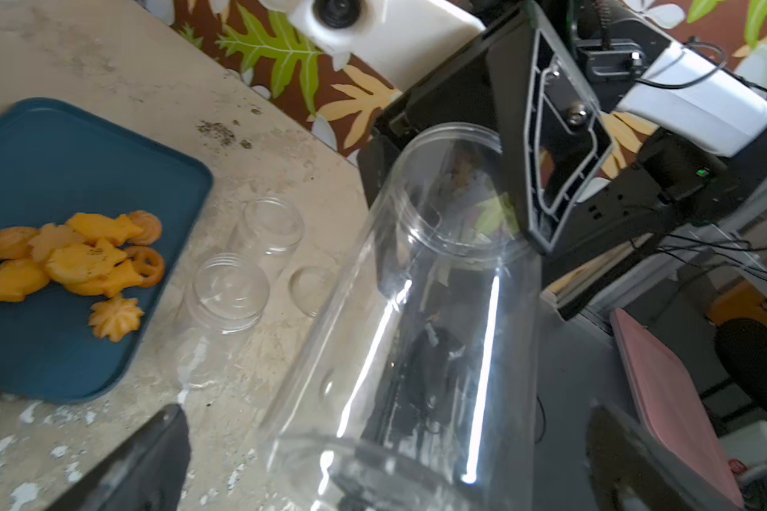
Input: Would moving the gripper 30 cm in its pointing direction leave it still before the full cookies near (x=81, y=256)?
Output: no
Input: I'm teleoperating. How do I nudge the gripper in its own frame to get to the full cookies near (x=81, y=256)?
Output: left: 0.273 m, down: 0.117 m, forward: 0.239 m
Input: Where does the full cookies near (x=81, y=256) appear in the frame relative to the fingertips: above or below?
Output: above
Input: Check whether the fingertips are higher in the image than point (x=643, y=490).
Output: yes
